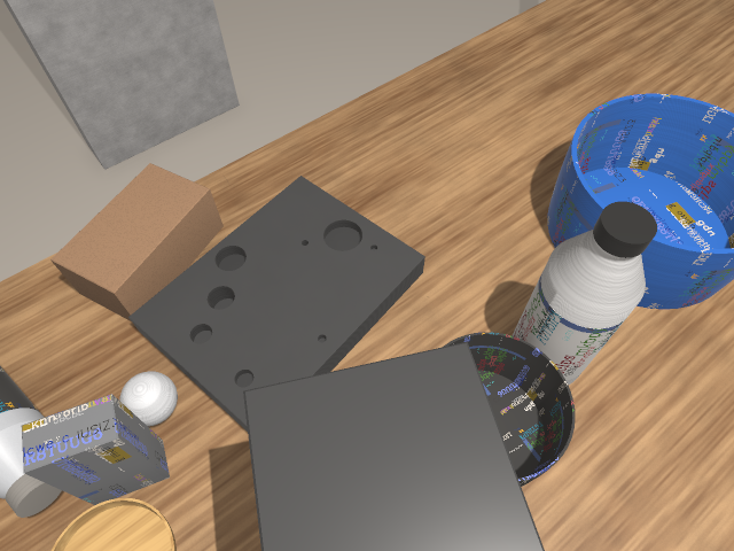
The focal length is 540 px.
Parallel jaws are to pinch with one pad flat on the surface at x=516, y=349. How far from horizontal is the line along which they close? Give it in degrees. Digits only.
2
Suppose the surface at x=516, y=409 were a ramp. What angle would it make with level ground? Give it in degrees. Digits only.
0
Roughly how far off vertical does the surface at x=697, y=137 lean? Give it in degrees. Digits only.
1
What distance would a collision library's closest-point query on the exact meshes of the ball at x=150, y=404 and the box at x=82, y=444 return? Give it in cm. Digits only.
0.7
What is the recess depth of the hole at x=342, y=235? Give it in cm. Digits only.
1.0
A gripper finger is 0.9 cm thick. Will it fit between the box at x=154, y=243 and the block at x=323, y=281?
no
